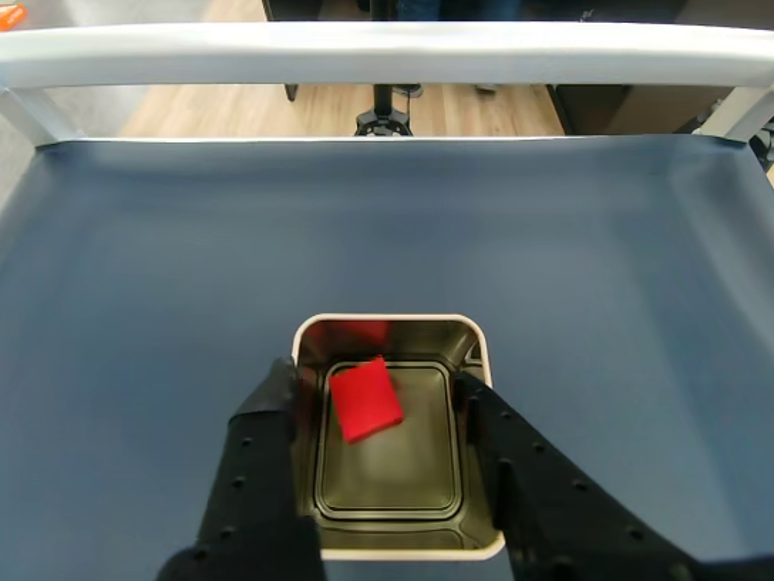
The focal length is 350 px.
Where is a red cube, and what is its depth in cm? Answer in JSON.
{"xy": [366, 400], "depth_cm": 18.5}
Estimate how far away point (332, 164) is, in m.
0.30
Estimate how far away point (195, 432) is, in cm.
20.7
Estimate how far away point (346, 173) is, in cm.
30.1
